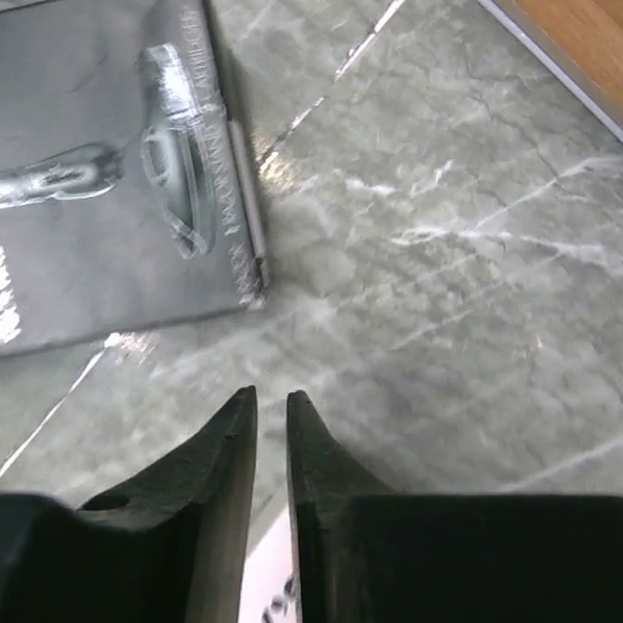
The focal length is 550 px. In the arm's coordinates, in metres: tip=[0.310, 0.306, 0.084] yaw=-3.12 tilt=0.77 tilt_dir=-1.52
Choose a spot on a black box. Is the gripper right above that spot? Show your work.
Black box: at (42, 176)
Spot straight below the gripper: (283, 361)
Offset right in the image ≈ -0.067 m
Offset up in the image ≈ 0.063 m
Image right, in the arm's axes = (cos(yaw), sin(yaw)) = (cos(-3.12), sin(-3.12)) = (-1.000, -0.022)
Image up, in the arm's axes = (-sin(yaw), cos(yaw)) = (0.022, -1.000)
Move = offset right × image right + offset up × image up = -0.067 × (-1.000, -0.022) + 0.063 × (0.022, -1.000) = (0.068, -0.062) m
Target = tip + move = (0.310, 0.306) + (0.068, -0.062) = (0.378, 0.244) m
Distance to move = √(0.068² + (-0.062)²) = 0.092 m
Lined up (within 0.02 m)? 0.092 ≥ 0.02, so no
